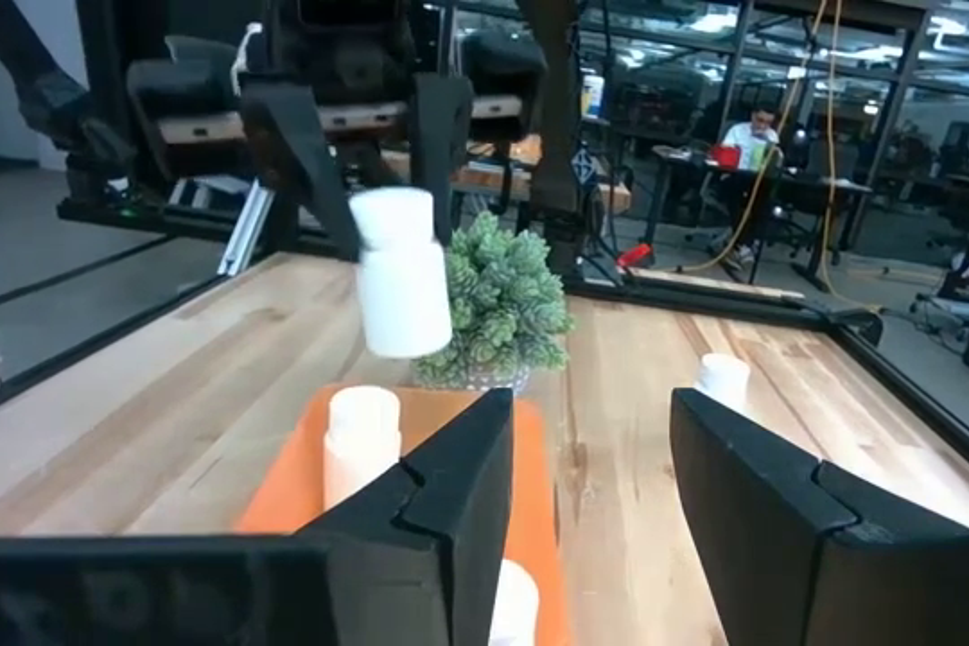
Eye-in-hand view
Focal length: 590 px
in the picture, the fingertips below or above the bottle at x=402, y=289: Below.
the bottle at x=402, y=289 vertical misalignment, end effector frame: Down by 21 millimetres.
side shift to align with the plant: Left by 40 millimetres.
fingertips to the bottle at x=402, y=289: 167 millimetres.
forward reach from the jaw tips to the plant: 286 millimetres.
